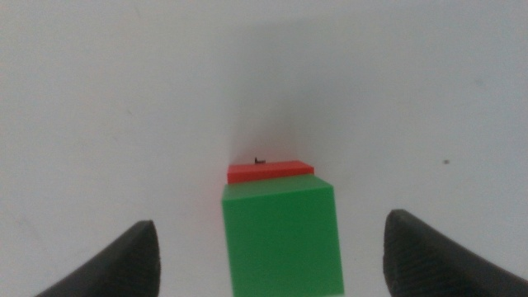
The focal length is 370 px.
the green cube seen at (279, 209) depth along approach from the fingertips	0.025 m
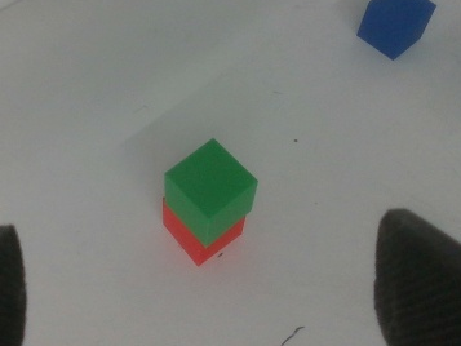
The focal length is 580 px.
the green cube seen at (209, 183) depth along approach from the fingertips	0.278 m
